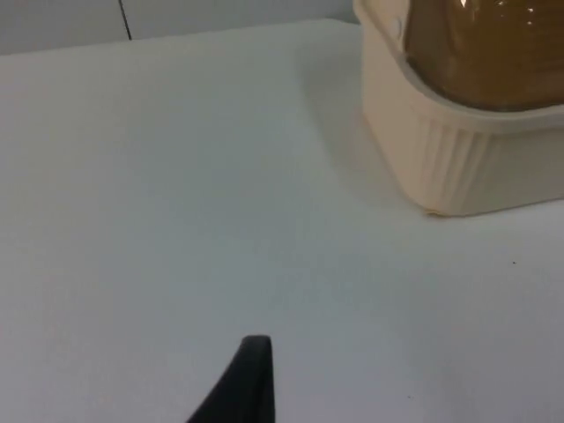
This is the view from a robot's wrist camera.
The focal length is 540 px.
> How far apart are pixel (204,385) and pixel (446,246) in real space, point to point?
24.0 centimetres
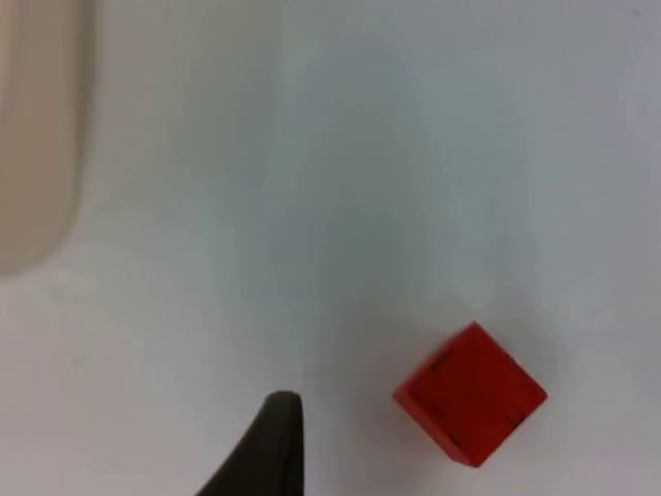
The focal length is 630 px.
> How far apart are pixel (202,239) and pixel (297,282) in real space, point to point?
5.9 centimetres
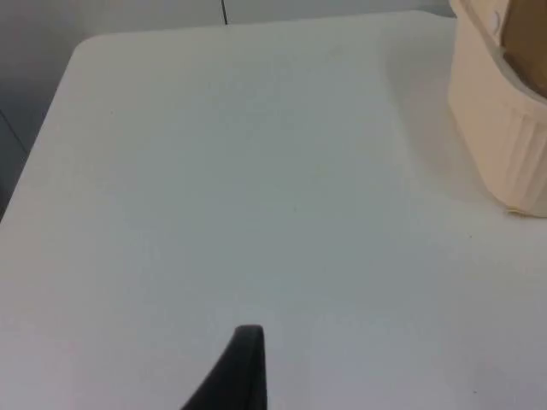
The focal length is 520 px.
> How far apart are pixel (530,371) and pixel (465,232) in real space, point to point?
13.3 centimetres
